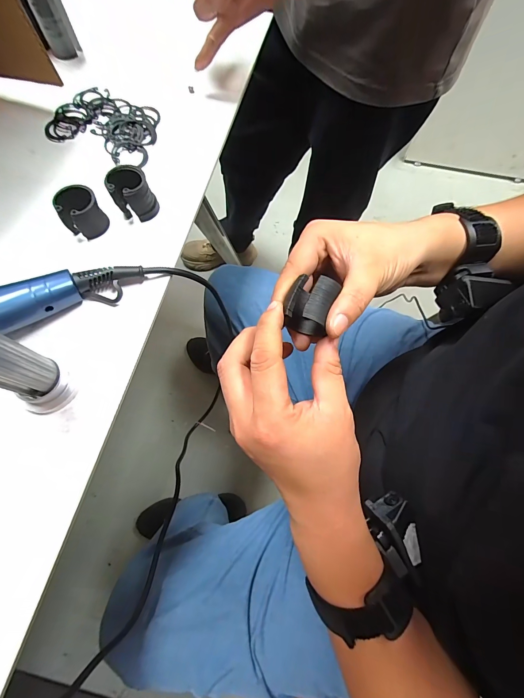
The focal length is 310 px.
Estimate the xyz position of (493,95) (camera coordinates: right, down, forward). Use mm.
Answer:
(765, -837, 1014)

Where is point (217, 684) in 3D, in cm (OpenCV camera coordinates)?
(-4.8, 36.5, 33.4)

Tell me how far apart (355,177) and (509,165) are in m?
1.119

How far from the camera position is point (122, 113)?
354 millimetres

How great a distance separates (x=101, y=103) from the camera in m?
0.363

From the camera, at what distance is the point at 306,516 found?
208 mm

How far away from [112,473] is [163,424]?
7.12 inches

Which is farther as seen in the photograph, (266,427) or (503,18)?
(503,18)

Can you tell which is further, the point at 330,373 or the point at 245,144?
the point at 245,144

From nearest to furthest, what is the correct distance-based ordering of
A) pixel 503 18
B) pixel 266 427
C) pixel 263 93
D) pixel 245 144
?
pixel 266 427 → pixel 263 93 → pixel 245 144 → pixel 503 18

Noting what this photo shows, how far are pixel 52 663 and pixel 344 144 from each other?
4.264 feet

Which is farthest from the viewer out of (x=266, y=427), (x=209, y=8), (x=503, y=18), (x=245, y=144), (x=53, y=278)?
(x=503, y=18)

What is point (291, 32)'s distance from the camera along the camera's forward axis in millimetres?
443

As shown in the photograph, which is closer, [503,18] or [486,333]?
[486,333]

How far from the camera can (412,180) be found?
4.147ft

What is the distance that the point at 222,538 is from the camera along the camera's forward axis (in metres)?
0.422

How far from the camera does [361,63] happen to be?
0.387 m

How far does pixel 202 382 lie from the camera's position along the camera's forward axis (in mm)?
1010

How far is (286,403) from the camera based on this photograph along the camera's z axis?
0.627ft

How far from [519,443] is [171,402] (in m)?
0.892

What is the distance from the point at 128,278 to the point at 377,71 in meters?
0.401

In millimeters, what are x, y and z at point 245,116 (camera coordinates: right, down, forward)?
(-32, -459, 608)

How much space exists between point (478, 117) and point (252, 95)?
0.986 m
